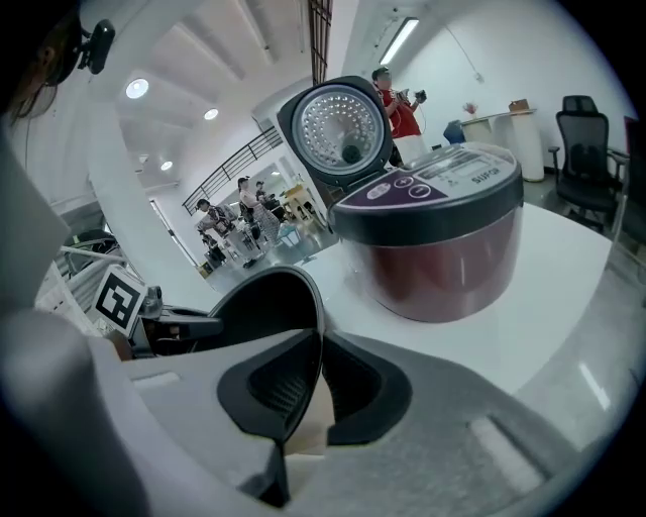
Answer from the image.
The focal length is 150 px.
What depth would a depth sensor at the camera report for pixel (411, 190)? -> 100 mm
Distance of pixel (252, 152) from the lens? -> 4695 mm
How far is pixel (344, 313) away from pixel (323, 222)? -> 2458 mm
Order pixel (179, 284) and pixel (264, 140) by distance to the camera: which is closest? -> Pixel (179, 284)
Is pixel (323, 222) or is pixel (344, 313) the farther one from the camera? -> Pixel (323, 222)
